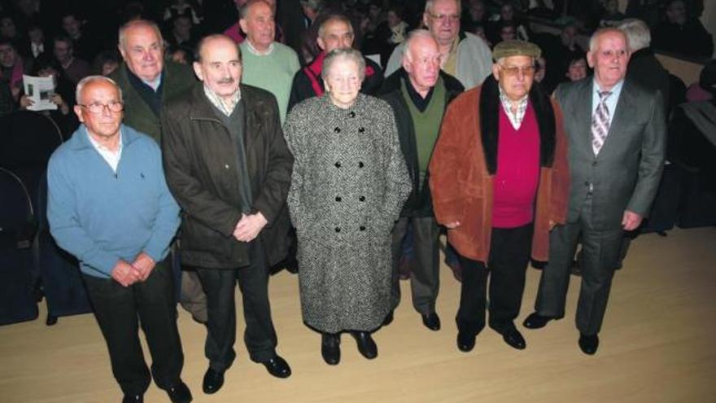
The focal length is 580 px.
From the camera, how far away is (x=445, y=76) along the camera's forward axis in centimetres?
345

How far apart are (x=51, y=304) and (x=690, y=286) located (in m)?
4.43

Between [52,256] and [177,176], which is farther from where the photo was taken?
[52,256]

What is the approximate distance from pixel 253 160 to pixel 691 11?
807cm

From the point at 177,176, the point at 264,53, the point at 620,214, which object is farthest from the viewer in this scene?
the point at 264,53

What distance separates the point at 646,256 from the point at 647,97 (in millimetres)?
2070

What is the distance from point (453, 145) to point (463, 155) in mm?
77

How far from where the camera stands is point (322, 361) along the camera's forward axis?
351 centimetres

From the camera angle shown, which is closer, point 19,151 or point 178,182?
point 178,182

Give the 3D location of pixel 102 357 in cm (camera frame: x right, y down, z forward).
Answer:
(-156, 94, 354)

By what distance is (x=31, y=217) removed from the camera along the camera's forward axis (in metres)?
3.77

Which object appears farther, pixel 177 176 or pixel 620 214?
pixel 620 214

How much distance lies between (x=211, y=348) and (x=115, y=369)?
1.61 ft

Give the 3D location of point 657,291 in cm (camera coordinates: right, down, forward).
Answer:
(217, 66, 423)

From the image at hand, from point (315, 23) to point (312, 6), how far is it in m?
0.64

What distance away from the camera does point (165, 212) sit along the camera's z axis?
9.18 ft

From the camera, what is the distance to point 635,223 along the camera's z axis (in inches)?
130

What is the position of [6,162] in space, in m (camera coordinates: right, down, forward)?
(-2.63, -0.29, 4.37)

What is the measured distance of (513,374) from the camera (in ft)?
11.2

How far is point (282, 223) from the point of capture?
3.18 metres

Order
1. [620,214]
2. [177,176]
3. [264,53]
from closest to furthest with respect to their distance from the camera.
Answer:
[177,176], [620,214], [264,53]

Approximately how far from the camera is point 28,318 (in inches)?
149

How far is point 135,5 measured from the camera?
7438 mm
